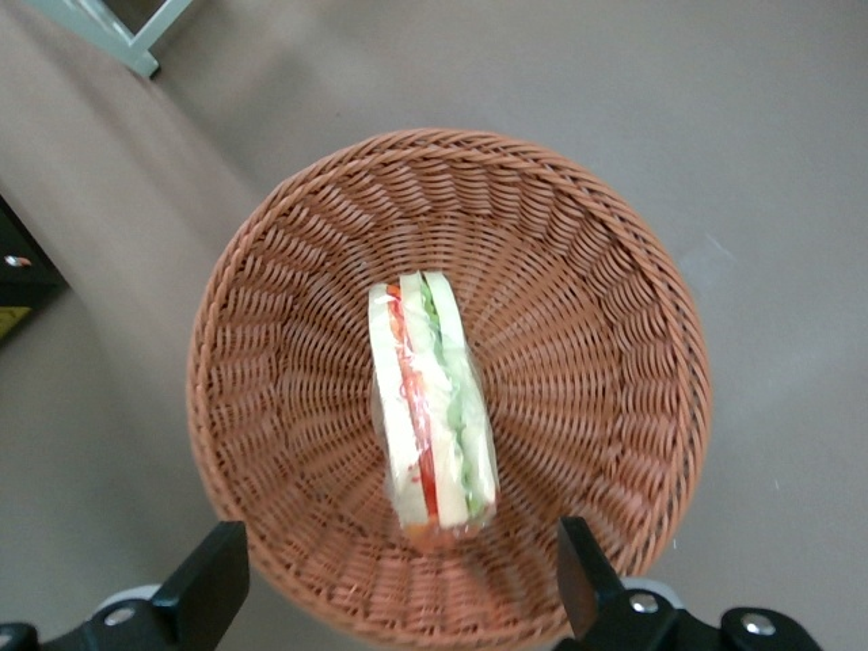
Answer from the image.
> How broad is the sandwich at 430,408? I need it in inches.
2 inches
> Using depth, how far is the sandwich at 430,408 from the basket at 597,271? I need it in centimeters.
13 centimeters
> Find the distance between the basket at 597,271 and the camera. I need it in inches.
12 inches
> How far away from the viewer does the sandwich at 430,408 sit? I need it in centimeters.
25 centimeters
